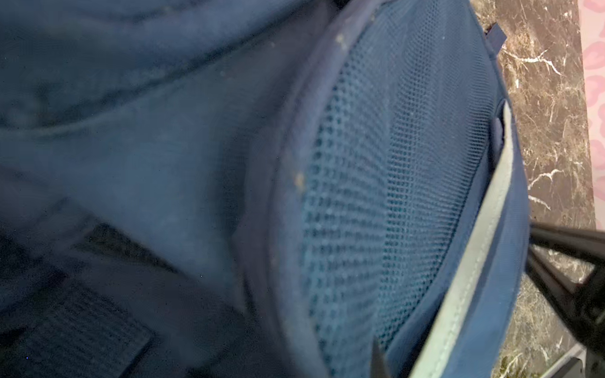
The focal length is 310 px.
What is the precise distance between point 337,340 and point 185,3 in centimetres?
7.1

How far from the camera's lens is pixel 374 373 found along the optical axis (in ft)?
0.24

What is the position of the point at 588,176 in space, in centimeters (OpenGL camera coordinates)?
(54.3, 2.1, -50.8)

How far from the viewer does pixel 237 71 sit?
69 millimetres

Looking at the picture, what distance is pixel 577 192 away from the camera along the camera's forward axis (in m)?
0.47

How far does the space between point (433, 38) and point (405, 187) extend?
0.184 ft

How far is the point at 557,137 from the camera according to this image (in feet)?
1.42

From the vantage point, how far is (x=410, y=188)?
9.4 centimetres

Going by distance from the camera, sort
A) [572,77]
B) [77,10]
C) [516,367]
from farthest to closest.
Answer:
[572,77], [516,367], [77,10]

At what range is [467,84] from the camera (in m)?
0.13

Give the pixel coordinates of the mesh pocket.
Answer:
(388, 177)

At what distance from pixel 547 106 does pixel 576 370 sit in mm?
366

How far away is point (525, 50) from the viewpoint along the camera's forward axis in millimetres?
389

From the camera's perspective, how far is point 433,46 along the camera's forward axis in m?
0.11

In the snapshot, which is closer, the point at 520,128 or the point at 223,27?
the point at 223,27

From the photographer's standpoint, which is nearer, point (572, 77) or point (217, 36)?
point (217, 36)

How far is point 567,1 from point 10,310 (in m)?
0.78

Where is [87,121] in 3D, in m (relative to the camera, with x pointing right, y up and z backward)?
(-0.038, 0.012, -0.060)
